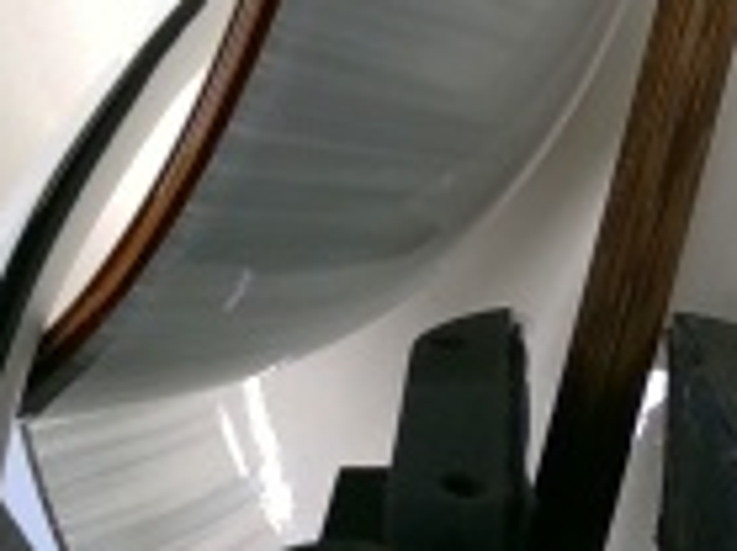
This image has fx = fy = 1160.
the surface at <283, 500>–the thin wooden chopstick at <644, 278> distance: 0.081 metres
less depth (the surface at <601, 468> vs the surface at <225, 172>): the surface at <225, 172>
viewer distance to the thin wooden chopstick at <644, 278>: 0.093 metres
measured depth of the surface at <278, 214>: 0.079 metres
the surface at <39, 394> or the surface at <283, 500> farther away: the surface at <283, 500>
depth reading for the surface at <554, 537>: 0.094 metres
